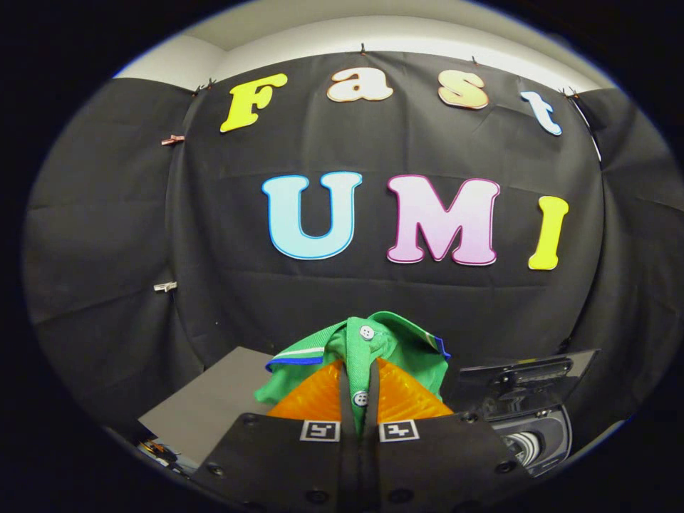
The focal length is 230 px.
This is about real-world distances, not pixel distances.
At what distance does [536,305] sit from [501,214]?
40.2 cm

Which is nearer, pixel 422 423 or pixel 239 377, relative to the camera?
pixel 422 423

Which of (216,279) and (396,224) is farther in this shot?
(216,279)

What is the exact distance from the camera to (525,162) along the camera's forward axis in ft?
1.79

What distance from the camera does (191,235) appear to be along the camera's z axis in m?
0.83

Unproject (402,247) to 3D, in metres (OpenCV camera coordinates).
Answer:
(0.179, -0.032, 0.683)

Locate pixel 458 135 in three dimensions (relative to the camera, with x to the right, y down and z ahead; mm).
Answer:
(362, -458, 586)

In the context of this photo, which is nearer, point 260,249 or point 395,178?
point 395,178

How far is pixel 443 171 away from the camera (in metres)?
0.62

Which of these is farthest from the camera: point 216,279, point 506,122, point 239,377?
point 216,279

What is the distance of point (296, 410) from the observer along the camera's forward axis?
0.08 m

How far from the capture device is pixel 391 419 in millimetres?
67

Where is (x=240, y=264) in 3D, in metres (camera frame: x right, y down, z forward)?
(-0.376, 0.031, 0.807)

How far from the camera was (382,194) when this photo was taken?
0.67m

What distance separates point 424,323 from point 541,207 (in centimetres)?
61.7

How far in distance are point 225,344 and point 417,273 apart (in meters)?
0.89

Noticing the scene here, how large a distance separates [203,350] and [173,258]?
0.51m

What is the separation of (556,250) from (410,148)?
2.129 ft

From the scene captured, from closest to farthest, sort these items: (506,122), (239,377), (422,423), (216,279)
(422,423)
(239,377)
(506,122)
(216,279)

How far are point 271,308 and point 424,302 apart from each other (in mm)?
537

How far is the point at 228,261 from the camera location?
2.678 feet

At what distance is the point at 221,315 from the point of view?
87.7 centimetres

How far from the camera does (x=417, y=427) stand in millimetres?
55
